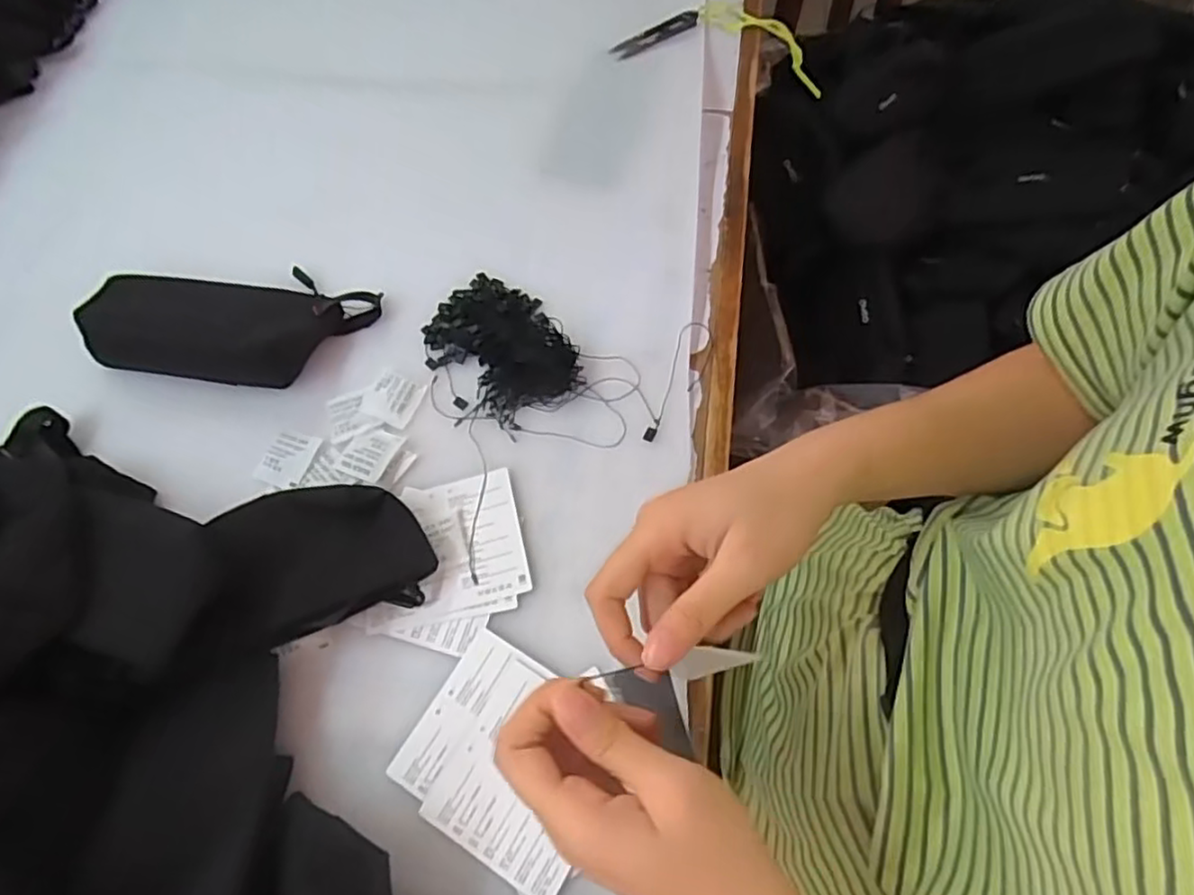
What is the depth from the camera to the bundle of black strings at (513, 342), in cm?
51.8
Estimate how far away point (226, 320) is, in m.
0.504
